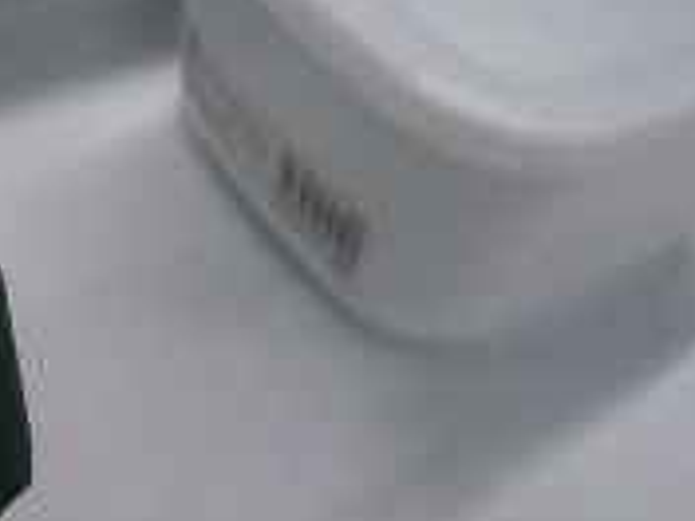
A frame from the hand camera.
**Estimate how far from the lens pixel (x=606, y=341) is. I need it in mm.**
approx. 185 mm

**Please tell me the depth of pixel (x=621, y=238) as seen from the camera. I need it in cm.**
approx. 18.8 cm

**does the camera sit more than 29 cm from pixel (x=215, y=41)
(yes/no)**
no

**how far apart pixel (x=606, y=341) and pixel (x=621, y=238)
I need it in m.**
approx. 0.023 m

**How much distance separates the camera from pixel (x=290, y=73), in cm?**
approx. 16.2 cm

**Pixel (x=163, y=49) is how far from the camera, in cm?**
approx. 22.5 cm

